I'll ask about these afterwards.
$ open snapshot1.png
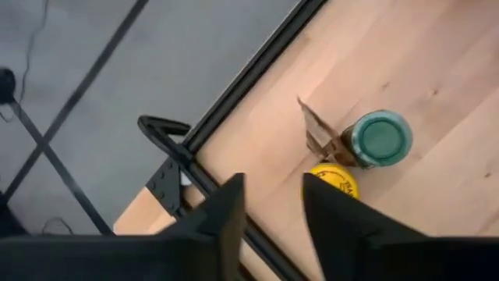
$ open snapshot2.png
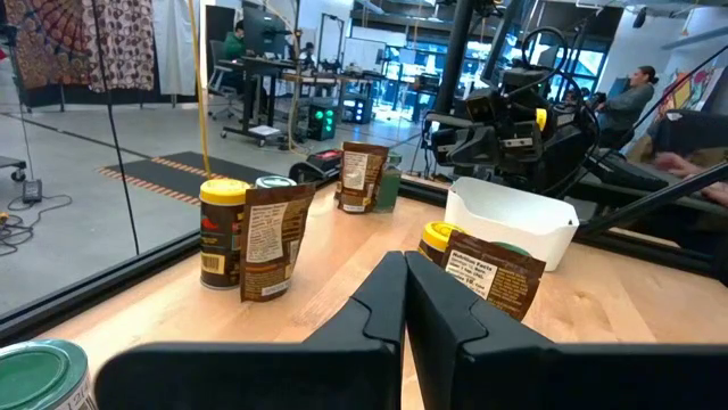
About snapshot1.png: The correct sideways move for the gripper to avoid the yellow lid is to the left.
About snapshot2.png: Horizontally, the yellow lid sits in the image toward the left.
